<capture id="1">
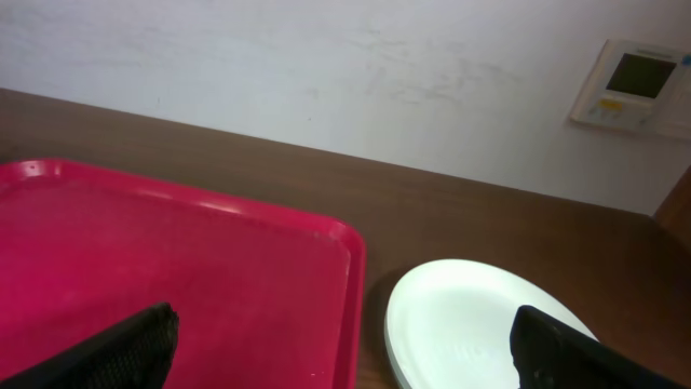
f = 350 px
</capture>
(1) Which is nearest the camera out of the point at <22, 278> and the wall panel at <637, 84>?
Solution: the point at <22, 278>
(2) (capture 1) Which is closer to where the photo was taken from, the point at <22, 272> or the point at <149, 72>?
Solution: the point at <22, 272>
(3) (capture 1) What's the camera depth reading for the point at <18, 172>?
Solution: around 38.8cm
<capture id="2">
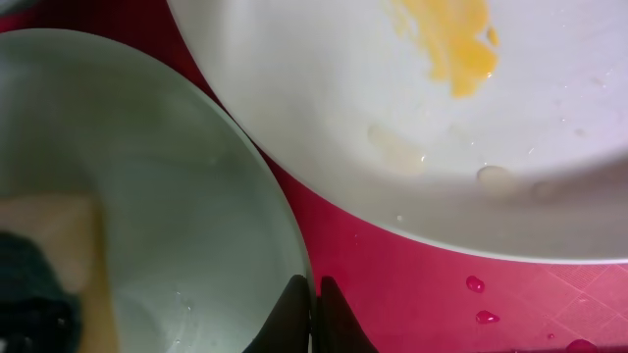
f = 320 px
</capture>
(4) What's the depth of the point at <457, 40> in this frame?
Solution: around 8.8cm
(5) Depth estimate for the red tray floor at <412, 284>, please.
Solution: around 11.0cm
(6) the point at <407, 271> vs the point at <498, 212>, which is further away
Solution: the point at <407, 271>
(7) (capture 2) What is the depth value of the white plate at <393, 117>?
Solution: around 9.4cm
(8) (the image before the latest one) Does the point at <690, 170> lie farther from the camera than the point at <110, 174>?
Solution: yep
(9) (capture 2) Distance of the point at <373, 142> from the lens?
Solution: around 9.5cm
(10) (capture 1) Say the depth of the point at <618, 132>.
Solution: around 57.7cm
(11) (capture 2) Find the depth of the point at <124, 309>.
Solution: around 13.1cm
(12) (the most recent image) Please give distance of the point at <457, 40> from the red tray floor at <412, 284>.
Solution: around 7.9cm
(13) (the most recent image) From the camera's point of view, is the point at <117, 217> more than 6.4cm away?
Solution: yep
